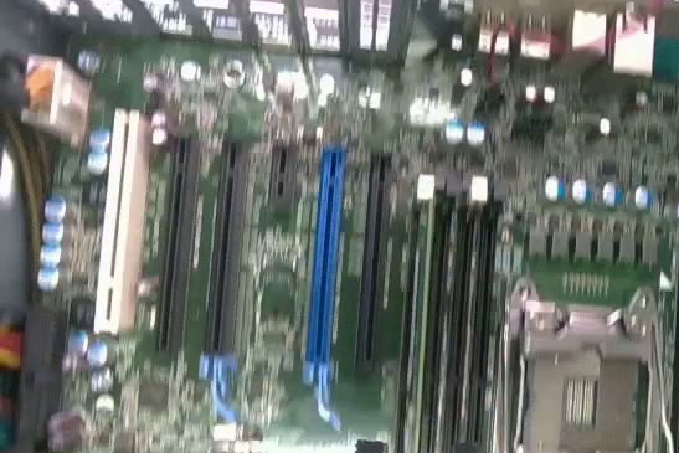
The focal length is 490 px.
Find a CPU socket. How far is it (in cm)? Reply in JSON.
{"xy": [581, 390], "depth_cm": 21.6}
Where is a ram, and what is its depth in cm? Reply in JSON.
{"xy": [416, 334], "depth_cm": 21.1}
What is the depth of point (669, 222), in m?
0.225
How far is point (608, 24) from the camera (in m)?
0.197
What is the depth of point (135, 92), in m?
0.207
